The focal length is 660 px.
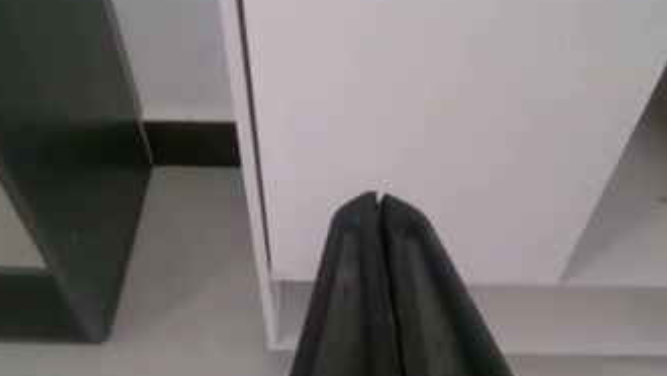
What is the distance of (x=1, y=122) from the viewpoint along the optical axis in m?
0.476

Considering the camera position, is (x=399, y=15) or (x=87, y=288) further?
(x=87, y=288)

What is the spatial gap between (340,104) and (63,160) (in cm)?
28.6

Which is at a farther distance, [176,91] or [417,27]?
[176,91]

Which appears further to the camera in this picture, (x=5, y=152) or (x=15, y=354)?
(x=15, y=354)

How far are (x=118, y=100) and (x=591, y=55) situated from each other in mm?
511

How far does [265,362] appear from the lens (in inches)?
26.42

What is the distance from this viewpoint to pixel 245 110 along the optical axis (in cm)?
43.9

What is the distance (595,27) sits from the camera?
1.272ft

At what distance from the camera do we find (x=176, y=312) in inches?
27.94

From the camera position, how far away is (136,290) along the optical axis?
0.729 m

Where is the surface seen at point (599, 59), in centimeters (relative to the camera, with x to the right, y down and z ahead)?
(15.9, -7.6, 40.3)

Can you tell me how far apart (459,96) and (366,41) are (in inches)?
2.84

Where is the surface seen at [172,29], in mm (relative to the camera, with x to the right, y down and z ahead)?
(-174, -170, 726)

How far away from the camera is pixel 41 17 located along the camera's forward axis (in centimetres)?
54.0

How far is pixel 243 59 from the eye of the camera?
16.25 inches

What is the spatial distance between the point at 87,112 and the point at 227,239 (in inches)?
8.70

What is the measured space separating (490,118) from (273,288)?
0.270 meters

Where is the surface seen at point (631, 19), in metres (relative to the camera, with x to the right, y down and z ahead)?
(0.168, -0.095, 0.383)

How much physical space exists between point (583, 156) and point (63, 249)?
436 millimetres

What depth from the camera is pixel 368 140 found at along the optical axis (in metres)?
0.456
